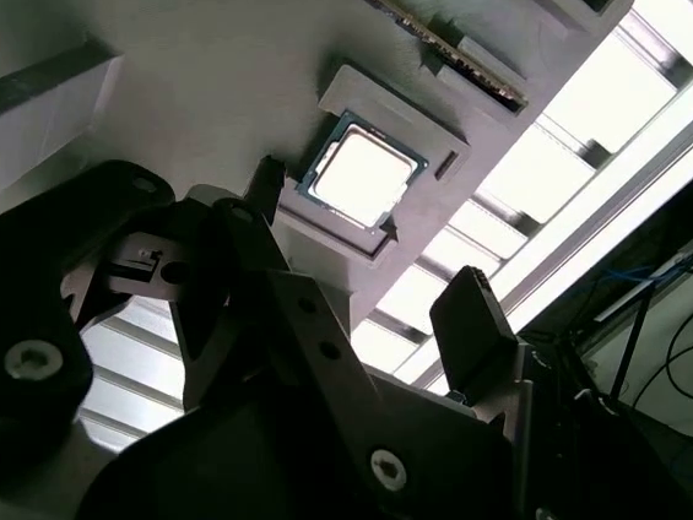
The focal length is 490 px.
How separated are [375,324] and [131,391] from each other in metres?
0.15

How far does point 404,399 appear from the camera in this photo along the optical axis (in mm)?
87

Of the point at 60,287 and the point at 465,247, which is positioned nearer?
the point at 60,287

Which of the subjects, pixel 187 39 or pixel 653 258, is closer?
pixel 187 39

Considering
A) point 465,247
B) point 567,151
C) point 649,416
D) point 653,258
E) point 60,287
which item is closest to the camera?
point 60,287

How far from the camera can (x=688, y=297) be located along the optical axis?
115.9 cm

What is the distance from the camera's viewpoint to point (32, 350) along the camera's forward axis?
6.1 cm

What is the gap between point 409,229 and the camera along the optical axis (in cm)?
21.4

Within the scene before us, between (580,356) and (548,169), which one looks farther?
(580,356)

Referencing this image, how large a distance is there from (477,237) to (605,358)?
1211 mm

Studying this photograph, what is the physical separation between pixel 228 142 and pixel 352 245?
0.07m

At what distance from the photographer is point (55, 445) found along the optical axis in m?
0.06

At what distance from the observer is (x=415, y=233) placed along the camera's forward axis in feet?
0.71

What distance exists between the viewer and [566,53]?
17.4cm

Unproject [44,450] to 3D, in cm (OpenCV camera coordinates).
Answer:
(-3.7, 2.3, 5.7)

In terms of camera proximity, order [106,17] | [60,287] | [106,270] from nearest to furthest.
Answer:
[60,287]
[106,270]
[106,17]

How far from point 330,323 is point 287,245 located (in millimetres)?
134

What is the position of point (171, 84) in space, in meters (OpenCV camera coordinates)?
(-0.065, -0.065, 0.178)

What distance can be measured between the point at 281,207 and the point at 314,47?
61 millimetres

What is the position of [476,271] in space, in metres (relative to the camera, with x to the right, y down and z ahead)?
(0.040, 0.004, 0.152)

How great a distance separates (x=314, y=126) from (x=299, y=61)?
0.079ft

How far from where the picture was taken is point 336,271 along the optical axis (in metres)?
0.23

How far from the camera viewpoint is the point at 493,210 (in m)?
0.22
